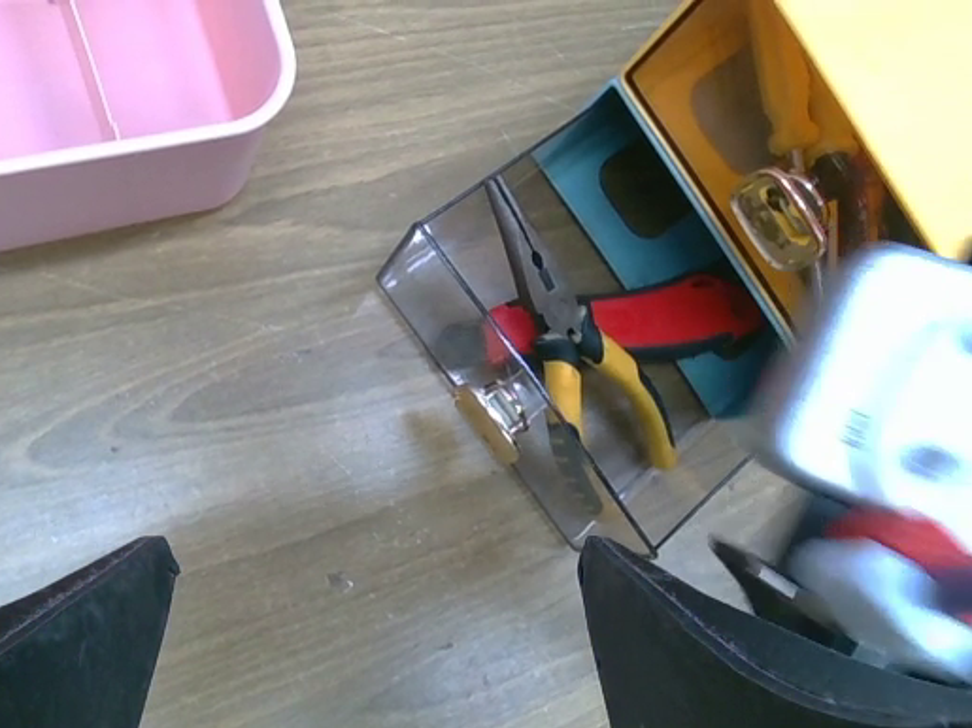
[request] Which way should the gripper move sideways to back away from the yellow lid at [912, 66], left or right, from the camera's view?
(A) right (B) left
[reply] (B)
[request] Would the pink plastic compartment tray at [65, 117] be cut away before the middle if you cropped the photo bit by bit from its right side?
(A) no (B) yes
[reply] (A)
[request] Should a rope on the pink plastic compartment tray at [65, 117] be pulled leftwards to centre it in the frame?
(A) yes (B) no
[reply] (B)
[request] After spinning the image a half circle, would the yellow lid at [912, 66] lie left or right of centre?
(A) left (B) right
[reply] (A)
